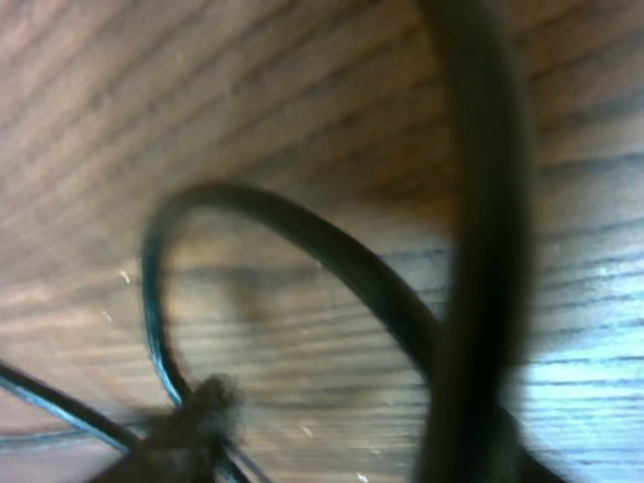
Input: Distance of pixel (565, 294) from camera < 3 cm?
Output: no
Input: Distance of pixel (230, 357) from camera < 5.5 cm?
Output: no
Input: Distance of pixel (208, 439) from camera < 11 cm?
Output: yes
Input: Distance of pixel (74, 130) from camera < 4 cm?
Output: no
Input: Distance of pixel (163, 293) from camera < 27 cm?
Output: yes
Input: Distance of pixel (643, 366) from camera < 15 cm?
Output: yes
